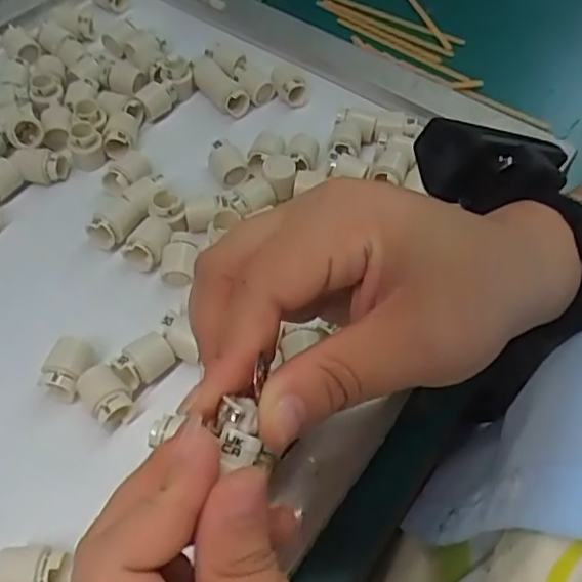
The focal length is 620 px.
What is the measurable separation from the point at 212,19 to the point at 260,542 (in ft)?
1.399

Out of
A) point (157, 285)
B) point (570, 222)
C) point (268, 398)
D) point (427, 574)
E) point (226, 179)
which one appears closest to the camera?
point (268, 398)

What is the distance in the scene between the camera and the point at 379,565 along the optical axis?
29.6 centimetres

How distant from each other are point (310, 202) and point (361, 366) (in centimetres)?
5.2

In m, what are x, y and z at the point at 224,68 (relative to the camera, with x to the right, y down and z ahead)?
(-0.047, -0.159, 0.443)

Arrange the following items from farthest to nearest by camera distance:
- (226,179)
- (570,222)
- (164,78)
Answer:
(164,78)
(226,179)
(570,222)

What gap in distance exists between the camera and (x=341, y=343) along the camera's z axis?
0.590ft

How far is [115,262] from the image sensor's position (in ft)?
1.171

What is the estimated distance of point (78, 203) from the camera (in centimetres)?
38.1

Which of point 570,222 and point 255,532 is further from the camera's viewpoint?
point 570,222

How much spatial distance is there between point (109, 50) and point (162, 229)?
192 mm

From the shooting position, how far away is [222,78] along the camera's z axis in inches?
17.14

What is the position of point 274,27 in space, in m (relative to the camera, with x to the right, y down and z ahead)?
(-0.013, -0.198, 0.465)

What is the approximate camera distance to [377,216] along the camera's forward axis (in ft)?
0.585

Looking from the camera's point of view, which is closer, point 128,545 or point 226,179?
point 128,545

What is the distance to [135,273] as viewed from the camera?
13.87 inches

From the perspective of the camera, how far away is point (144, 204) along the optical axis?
0.360 metres

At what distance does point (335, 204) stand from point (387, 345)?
0.044 meters

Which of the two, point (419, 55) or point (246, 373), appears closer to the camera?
point (246, 373)

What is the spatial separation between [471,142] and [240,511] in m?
0.169

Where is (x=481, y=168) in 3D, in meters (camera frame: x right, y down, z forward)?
(0.076, -0.049, 0.249)

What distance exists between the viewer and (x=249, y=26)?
0.469 metres

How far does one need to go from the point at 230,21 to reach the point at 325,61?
85 millimetres
